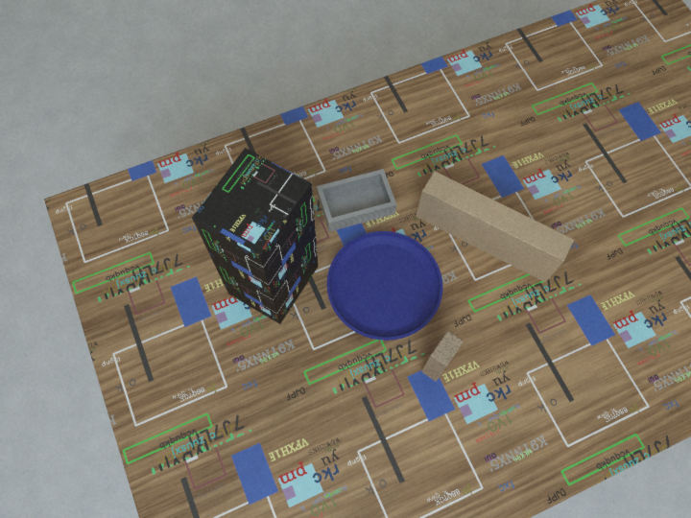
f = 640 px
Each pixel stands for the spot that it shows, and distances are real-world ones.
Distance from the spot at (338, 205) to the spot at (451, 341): 242mm
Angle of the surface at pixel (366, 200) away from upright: 90°
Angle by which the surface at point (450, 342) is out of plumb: 90°
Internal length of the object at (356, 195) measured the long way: 77mm
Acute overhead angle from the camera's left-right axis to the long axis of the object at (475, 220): 30°
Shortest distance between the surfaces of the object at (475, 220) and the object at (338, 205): 26mm
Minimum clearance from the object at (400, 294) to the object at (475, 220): 34mm
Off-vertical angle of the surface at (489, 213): 90°
